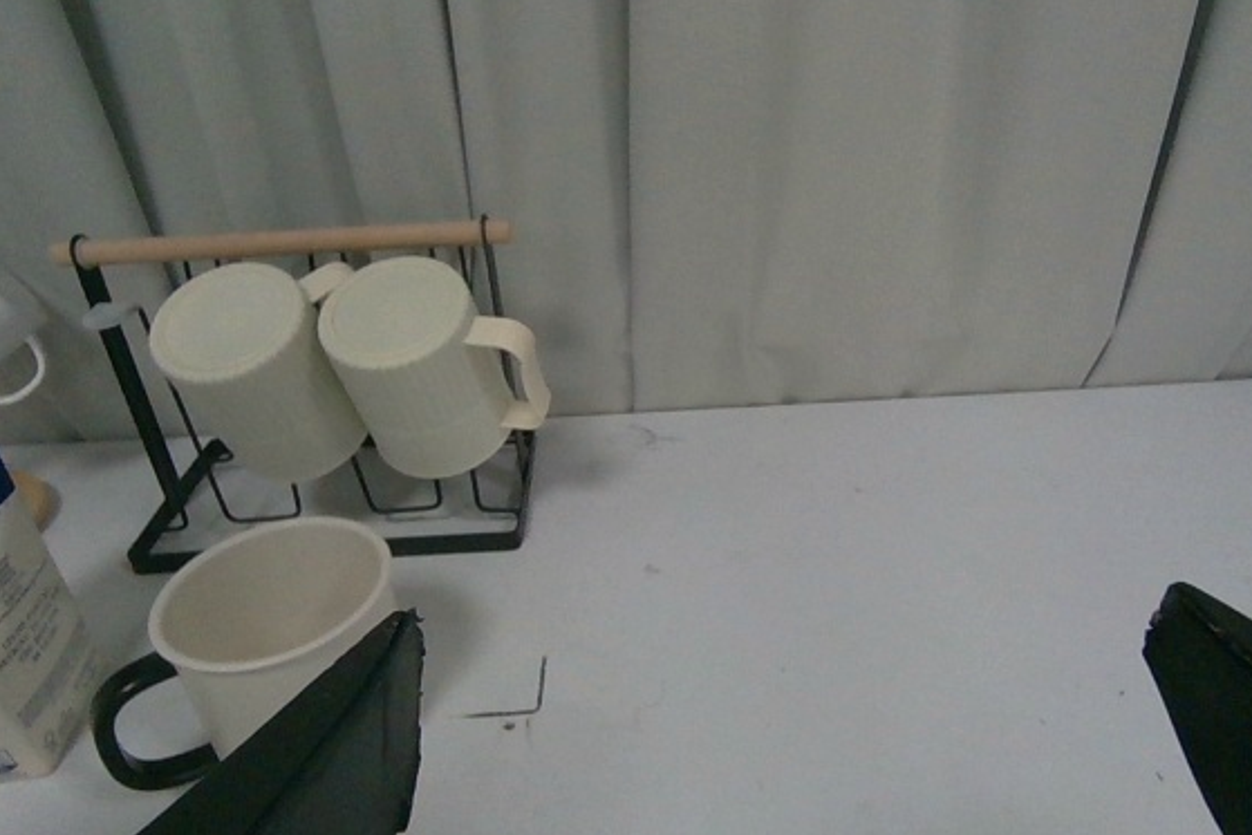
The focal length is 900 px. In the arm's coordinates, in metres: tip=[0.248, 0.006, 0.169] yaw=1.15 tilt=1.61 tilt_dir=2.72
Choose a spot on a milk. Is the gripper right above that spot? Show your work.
Milk: pixel (32, 672)
Going straight down, the gripper lands: below the image
Gap right in the image ≈ -0.297 m
Gap up in the image ≈ 0.211 m
Image right, in the arm's axes = (cos(yaw), sin(yaw)) = (cos(1.15), sin(1.15)) = (0.408, 0.913)
Image up, in the arm's axes = (-sin(yaw), cos(yaw)) = (-0.913, 0.408)
Move = gap right × image right + gap up × image up = -0.297 × (0.408, 0.913) + 0.211 × (-0.913, 0.408) = (-0.314, -0.185) m
Goal = tip + move = (0.248, 0.006) + (-0.314, -0.185) = (-0.066, -0.179) m
Length of the move = √((-0.314)² + (-0.185)²) = 0.364 m
Lined up (within 0.02 m)? 0.364 ≥ 0.02, so no
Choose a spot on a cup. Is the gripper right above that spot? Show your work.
Cup: pixel (276, 601)
Going straight down, the gripper lands: below the image
Gap right in the image ≈ -0.201 m
Gap up in the image ≈ 0.245 m
Image right, in the arm's axes = (cos(yaw), sin(yaw)) = (cos(1.15), sin(1.15)) = (0.408, 0.913)
Image up, in the arm's axes = (-sin(yaw), cos(yaw)) = (-0.913, 0.408)
Move = gap right × image right + gap up × image up = -0.201 × (0.408, 0.913) + 0.245 × (-0.913, 0.408) = (-0.306, -0.084) m
Goal = tip + move = (0.248, 0.006) + (-0.306, -0.084) = (-0.058, -0.078) m
Length of the move = √((-0.306)² + (-0.084)²) = 0.317 m
Lined up (within 0.02 m)? 0.317 ≥ 0.02, so no
